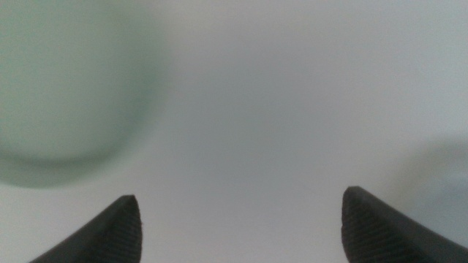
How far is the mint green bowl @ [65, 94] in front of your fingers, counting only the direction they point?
6.1 in

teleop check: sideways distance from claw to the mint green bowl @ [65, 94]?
5.4 in to the left

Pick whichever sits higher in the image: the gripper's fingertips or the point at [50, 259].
the gripper's fingertips

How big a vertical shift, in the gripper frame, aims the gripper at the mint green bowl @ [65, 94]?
0.2 in up

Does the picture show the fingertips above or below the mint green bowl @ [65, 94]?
below

